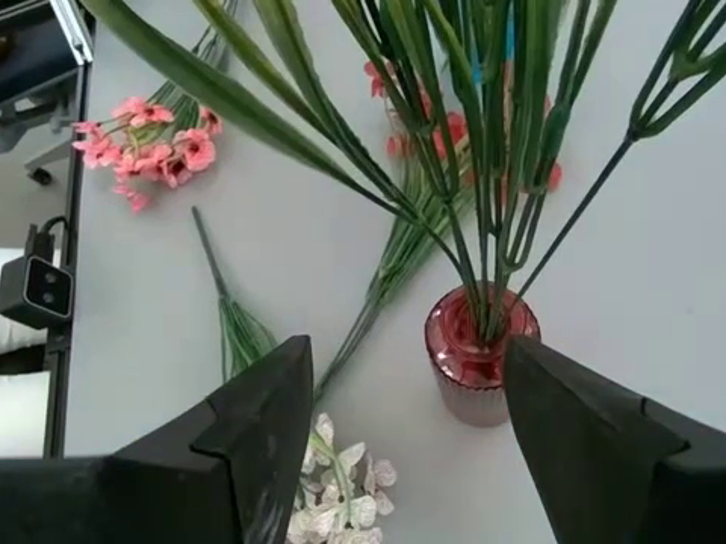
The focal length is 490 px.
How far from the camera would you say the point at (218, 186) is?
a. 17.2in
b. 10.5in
a

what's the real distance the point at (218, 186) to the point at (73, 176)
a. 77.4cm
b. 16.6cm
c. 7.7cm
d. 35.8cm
b

